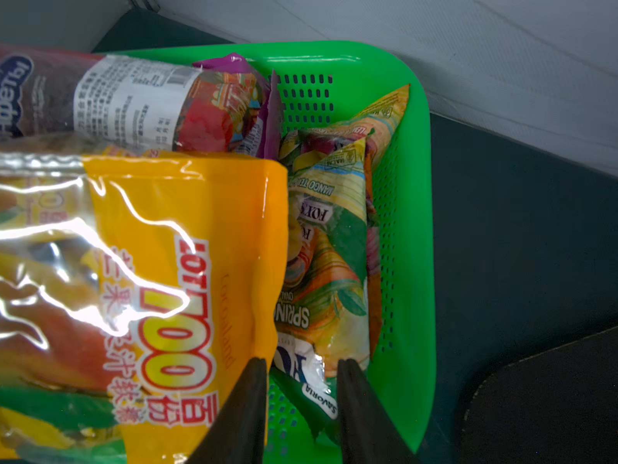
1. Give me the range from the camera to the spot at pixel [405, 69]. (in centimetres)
18.5 centimetres
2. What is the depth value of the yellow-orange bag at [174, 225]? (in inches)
3.6 inches
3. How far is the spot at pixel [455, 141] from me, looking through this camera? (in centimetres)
28.0 centimetres
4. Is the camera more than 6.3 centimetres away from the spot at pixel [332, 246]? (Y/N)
Y
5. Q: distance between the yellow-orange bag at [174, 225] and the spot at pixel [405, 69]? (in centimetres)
18.0 centimetres
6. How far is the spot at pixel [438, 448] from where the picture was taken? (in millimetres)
199 millimetres
